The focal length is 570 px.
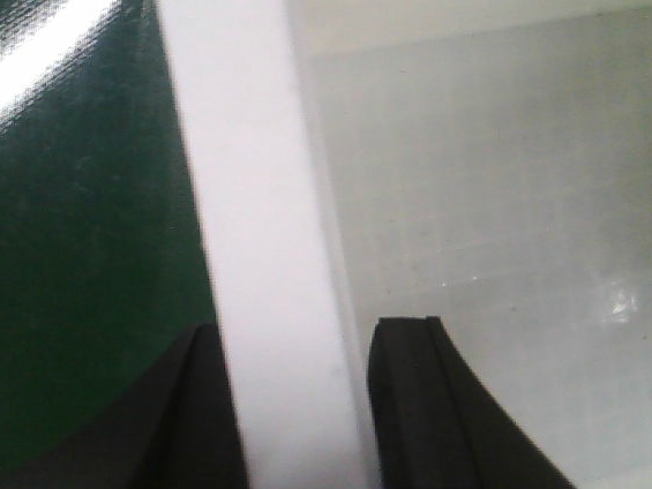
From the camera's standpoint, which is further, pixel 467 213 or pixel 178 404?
pixel 467 213

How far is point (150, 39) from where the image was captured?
0.31 metres

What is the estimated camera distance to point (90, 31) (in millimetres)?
305

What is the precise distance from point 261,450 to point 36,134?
27.9cm

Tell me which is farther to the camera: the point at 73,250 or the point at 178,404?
the point at 73,250

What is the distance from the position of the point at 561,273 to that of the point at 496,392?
0.242 feet

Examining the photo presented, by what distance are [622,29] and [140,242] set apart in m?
0.29

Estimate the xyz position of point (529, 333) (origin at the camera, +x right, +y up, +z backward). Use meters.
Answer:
(0.110, -0.048, -0.318)

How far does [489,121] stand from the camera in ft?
1.02

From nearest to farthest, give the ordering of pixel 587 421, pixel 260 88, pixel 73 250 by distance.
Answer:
pixel 260 88 → pixel 73 250 → pixel 587 421

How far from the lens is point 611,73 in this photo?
0.32m

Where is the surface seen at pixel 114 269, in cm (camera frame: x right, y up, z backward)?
(-11.2, -1.3, -30.3)

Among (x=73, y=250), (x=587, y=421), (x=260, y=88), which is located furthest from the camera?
(x=587, y=421)

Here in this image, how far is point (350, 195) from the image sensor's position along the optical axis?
30.3 cm

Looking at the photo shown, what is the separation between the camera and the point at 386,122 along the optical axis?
300 millimetres

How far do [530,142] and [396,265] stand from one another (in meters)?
0.10

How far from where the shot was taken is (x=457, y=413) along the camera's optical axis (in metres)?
0.09

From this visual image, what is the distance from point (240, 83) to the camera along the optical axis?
0.288 feet

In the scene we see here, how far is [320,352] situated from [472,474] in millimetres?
26

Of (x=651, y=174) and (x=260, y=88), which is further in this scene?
(x=651, y=174)

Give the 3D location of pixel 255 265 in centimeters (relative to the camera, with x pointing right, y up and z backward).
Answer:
(-1.1, -0.3, -8.8)

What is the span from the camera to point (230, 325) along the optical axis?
3.40 inches

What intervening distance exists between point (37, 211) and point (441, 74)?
0.23 metres
